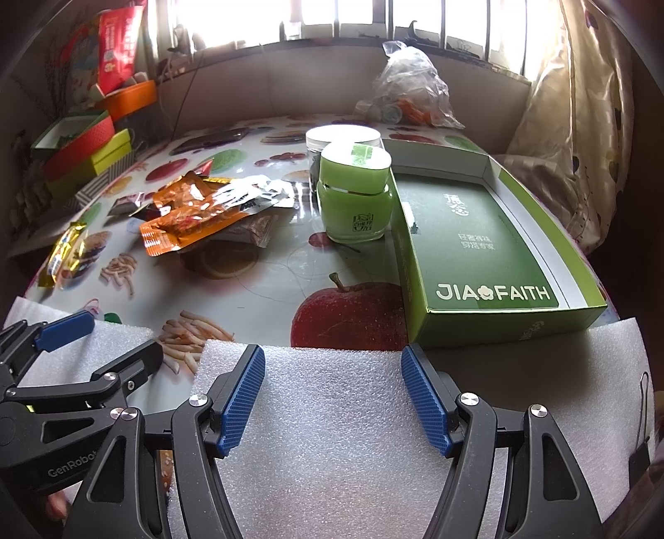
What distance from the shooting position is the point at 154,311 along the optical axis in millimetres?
153

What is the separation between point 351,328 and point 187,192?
19.8 centimetres

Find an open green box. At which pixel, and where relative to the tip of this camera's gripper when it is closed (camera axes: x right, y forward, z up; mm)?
(490,245), offset (133, 54, 68)

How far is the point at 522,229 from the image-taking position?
7.90 inches

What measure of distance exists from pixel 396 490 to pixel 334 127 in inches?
11.17

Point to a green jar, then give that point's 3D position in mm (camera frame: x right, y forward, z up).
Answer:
(355, 199), at (16, 160, 54)

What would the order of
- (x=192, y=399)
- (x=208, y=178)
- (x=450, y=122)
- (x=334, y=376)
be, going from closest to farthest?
1. (x=192, y=399)
2. (x=334, y=376)
3. (x=208, y=178)
4. (x=450, y=122)

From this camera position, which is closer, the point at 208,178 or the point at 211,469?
the point at 211,469

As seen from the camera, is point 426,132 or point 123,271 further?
point 426,132

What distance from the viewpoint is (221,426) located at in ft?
0.213

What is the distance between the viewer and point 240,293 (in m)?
0.162

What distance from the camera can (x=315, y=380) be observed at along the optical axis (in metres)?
0.117

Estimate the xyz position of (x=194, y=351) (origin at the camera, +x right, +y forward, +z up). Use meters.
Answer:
(-0.081, 0.133, -0.041)

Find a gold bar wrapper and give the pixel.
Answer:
(62,253)

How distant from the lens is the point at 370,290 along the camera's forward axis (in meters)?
0.161

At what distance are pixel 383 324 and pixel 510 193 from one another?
22.0cm

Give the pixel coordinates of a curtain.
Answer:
[581,145]

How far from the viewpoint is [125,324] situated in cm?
14.4

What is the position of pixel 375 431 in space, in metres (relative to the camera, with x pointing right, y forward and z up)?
(0.020, 0.099, -0.066)

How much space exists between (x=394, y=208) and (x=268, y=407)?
0.154 meters

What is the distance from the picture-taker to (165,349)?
0.133m
